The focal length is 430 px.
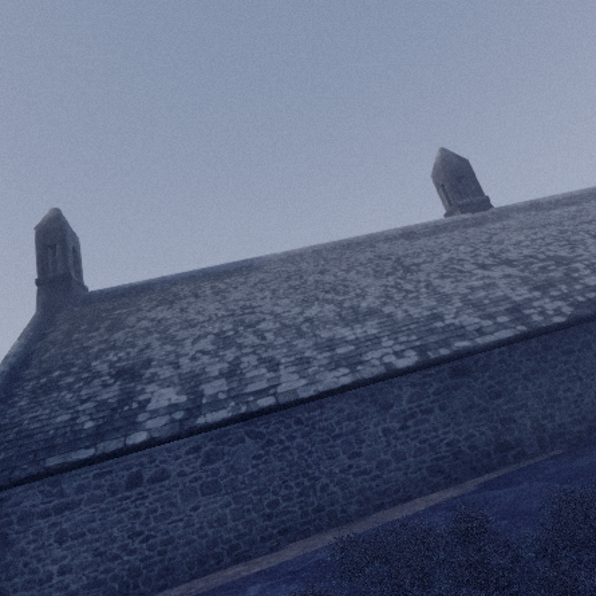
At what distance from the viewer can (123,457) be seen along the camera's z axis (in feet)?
33.4

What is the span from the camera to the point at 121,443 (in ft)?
33.2

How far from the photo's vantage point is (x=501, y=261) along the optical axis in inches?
630

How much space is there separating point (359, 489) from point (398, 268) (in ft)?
27.5

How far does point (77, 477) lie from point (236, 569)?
397 centimetres

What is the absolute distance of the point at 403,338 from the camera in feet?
40.8

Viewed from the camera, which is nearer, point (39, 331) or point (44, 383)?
point (44, 383)

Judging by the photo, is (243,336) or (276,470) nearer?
(276,470)

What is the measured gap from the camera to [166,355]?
509 inches

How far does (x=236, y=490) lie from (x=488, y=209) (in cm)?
1748

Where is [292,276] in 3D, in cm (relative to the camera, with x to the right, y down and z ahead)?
(-22, -90, 1676)

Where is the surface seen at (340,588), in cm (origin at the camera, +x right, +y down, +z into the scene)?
(61, 411, 669)

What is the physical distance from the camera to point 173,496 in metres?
10.1

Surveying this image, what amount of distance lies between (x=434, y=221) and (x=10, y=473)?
1818cm

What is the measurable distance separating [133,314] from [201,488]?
7336 mm

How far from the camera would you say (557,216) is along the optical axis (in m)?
19.8

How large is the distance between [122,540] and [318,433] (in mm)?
4741

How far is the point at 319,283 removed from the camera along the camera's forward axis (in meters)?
16.0

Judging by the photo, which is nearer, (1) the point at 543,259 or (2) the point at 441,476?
(2) the point at 441,476

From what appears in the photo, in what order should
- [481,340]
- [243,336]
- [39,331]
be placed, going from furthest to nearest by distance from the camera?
[39,331], [243,336], [481,340]

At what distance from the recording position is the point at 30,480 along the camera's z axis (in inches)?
380

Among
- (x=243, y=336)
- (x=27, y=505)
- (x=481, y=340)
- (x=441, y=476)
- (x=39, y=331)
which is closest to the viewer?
(x=27, y=505)

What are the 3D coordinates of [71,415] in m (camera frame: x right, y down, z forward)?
(-5.70, 2.90, 11.12)
